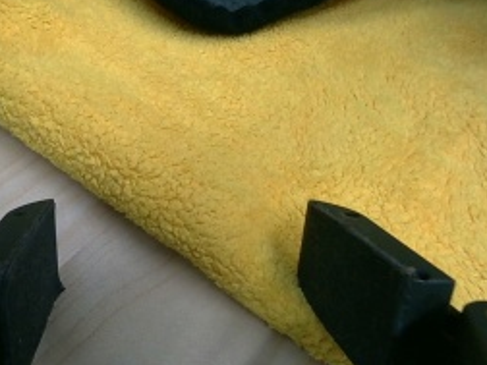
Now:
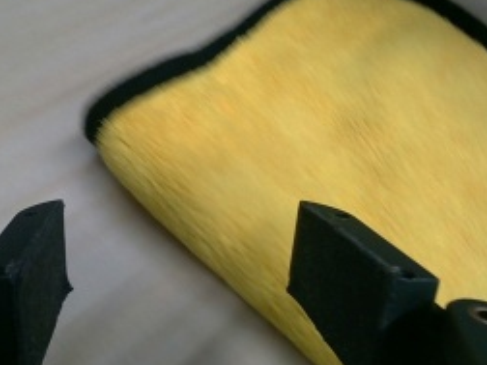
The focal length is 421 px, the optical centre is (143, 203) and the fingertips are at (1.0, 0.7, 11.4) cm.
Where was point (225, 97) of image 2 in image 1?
out of view
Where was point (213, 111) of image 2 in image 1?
[54, 14]
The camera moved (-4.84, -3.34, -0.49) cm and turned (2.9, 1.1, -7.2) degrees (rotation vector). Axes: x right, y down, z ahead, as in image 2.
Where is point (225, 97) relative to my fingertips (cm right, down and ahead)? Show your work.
Same point in image 1: out of view, so can't triangulate
Depth by eye ≈ 16.1 cm
Right of the camera = (x - centre x) * depth / focal length = (225 - 143) * 16.1 / 421 = 3.1 cm
Down from the camera = (y - centre y) * depth / focal length = (97 - 203) * 16.1 / 421 = -4.1 cm
From the fingertips = (right, down, depth) - fingertips = (3.1, -4.1, 16.1) - (1.0, 0.7, 11.4) = (2.1, -4.8, 4.7) cm
Would the fingertips close on that exact spot? no
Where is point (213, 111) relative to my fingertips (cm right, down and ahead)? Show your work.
Same point in image 1: (54, 14)
Lens distortion: small
With the camera's turn undone = (54, 14) rotated by (-2.9, -1.1, 7.2) degrees = (70, 28)
Parallax in x = 70 - 213 = -143 px
Pixels from centre = 70 - 143 = -73 px
Depth = (focal length * move right - pixels from centre * move ahead) / parallax = (421 * (-4.84) - (-73) * (-0.49)) / (-143) = (-2037.64 - 35.77) / (-143) = -2073.41 / (-143) = 14.5 cm
Right of the camera = (x - centre x) * depth / focal length = (213 - 143) * 14.5 / 421 = 2.4 cm
Down from the camera = (y - centre y) * depth / focal length = (111 - 203) * 14.5 / 421 = -3.2 cm
From the fingertips = (right, down, depth) - fingertips = (2.4, -3.2, 14.5) - (1.0, 0.7, 11.4) = (1.4, -3.9, 3.1) cm
Would the fingertips close on that exact spot? no
